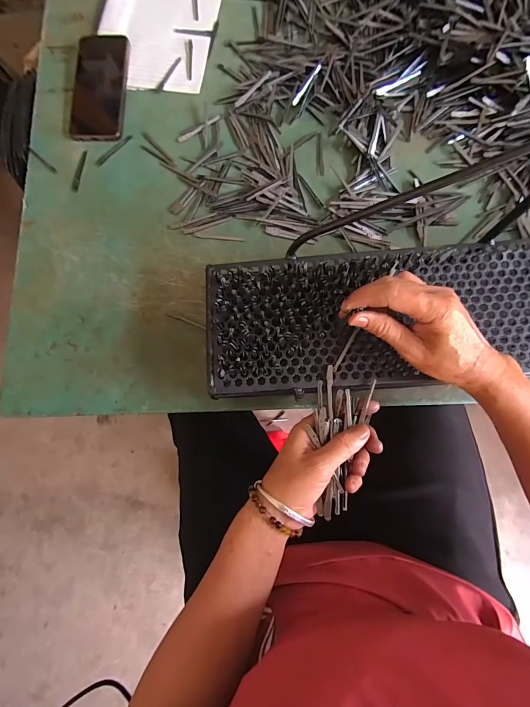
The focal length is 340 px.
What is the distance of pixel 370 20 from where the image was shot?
47.8 centimetres

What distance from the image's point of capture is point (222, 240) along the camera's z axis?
0.45 meters

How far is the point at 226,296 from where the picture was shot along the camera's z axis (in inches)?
14.17

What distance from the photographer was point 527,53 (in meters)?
0.41

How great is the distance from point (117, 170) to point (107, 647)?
1173 mm

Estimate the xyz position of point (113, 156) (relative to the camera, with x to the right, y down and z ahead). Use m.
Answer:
(-0.219, -0.284, 0.486)

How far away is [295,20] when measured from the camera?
0.50m

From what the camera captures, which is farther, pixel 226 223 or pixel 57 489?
pixel 57 489

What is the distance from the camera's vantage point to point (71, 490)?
1.00 metres

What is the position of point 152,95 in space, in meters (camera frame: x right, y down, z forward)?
(-0.167, -0.382, 0.499)

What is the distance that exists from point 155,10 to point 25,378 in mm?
594

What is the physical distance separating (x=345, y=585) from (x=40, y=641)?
1.14 m

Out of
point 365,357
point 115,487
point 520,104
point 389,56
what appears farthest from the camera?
point 115,487

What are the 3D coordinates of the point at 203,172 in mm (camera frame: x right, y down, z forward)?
(-85, -248, 464)

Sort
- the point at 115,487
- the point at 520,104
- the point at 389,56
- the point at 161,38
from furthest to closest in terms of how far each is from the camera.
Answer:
1. the point at 115,487
2. the point at 161,38
3. the point at 389,56
4. the point at 520,104

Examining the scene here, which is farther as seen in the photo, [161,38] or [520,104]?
[161,38]

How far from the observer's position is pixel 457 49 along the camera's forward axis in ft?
1.45

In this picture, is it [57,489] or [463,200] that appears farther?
[57,489]

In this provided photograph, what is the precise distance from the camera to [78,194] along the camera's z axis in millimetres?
478

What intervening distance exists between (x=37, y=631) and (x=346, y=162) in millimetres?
1396

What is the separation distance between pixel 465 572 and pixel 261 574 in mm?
237

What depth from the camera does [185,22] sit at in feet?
1.72

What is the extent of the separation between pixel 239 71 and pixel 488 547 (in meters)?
0.71
